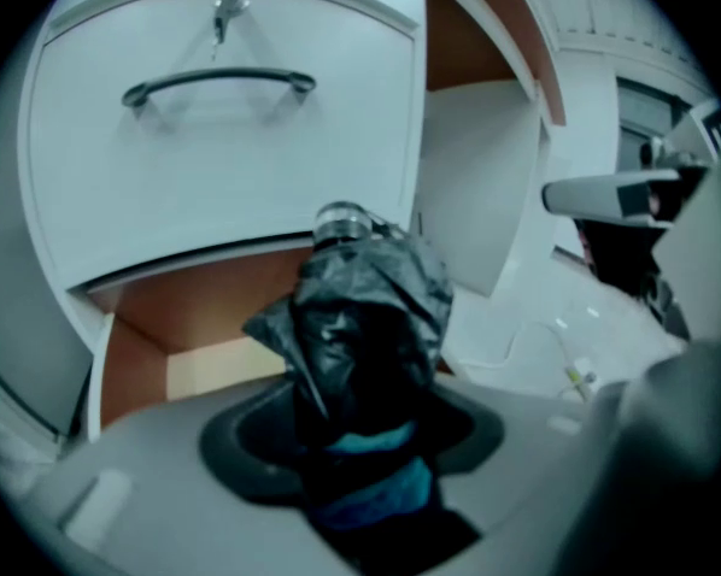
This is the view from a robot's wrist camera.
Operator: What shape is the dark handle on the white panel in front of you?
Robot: It is a long bar that curves in a gentle arch.
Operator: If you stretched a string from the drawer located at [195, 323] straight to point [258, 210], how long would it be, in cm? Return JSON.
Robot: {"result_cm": 13.9}
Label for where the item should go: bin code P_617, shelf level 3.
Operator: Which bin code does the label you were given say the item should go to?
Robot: P_617
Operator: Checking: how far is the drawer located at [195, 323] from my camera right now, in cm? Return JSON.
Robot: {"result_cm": 14.3}
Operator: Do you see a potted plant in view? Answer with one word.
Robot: No
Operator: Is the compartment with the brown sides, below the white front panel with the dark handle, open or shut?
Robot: Open
